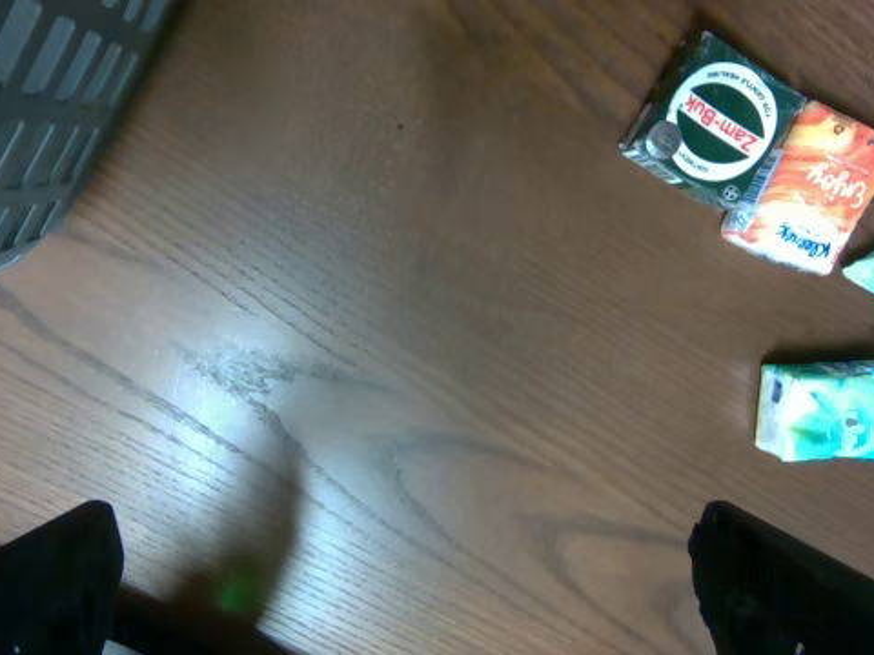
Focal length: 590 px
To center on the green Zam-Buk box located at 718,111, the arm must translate right.
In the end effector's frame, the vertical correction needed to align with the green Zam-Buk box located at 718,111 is 4.1 cm up.
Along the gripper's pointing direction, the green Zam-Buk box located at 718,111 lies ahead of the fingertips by 23.4 cm.
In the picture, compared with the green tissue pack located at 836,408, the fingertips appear lower.
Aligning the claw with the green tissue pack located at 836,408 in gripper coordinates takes 23.7 cm to the right and 10.7 cm down.
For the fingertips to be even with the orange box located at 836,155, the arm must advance 22.6 cm.
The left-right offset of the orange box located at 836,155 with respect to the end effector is 21.4 cm to the right.
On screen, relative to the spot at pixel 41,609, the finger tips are higher.
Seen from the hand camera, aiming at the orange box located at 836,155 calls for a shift up.
